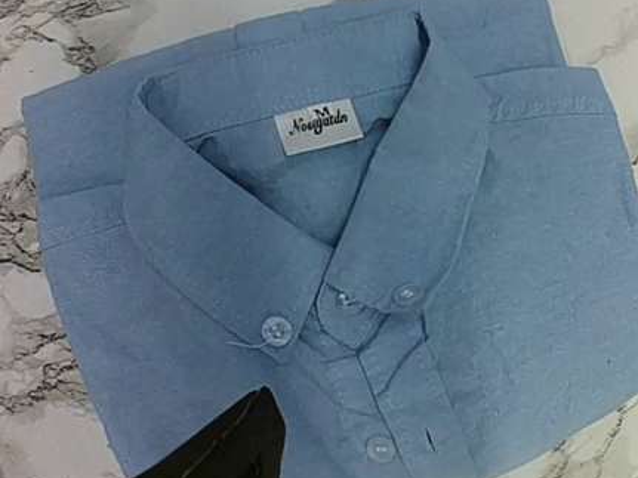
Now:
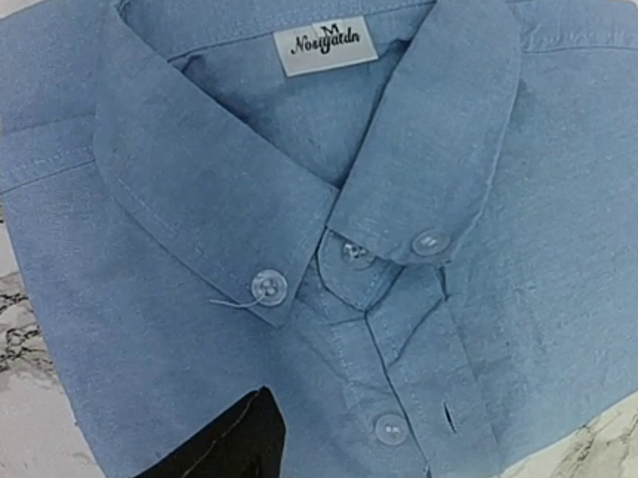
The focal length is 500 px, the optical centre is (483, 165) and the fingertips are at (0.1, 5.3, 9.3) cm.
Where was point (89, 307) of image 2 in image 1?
[121, 347]
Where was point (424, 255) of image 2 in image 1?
[403, 305]
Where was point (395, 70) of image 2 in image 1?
[379, 146]
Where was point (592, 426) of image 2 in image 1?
[566, 449]
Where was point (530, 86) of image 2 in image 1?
[497, 154]
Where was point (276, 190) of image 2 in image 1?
[280, 251]
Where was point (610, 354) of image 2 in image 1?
[573, 385]
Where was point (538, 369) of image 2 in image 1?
[507, 398]
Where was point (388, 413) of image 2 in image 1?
[377, 435]
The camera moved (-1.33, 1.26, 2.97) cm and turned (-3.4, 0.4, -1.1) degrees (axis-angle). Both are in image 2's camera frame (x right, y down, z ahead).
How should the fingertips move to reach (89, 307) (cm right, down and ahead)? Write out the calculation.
Match in image 1: (121, 347)
Lens distortion: large, but it has little effect on this depth
With the camera's turn undone = (121, 347) rotated by (3.4, -0.4, 1.1) degrees = (120, 308)
Parallax in x = 120 - 89 = 31 px
Pixels from centre = 120 - 483 = -363 px
Depth = (focal length * move right - pixels from centre * move ahead) / parallax = (500 * (-1.33) - (-363) * 2.97) / 31 = (-665 - (-1078.11)) / 31 = 413.11 / 31 = 13.3 cm
Right of the camera: about -13.8 cm
Down from the camera: about 5.0 cm
From the fingertips = (right, down, depth) - fingertips = (-13.8, 5.0, 13.3) - (0.1, 5.3, 9.3) = (-13.9, -0.3, 4.0) cm
Between the fingers? no
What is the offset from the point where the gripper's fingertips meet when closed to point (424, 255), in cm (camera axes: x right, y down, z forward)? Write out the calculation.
Match in image 1: (403, 305)
Lens distortion: too large to triangulate
Depth: about 14.6 cm
Right of the camera = (x - centre x) * depth / focal length = (424 - 483) * 14.6 / 500 = -1.7 cm
Down from the camera = (y - centre y) * depth / focal length = (255 - 165) * 14.6 / 500 = 2.6 cm
From the fingertips = (right, down, depth) - fingertips = (-1.7, 2.6, 14.6) - (0.1, 5.3, 9.3) = (-1.8, -2.7, 5.3) cm
Between the fingers? no
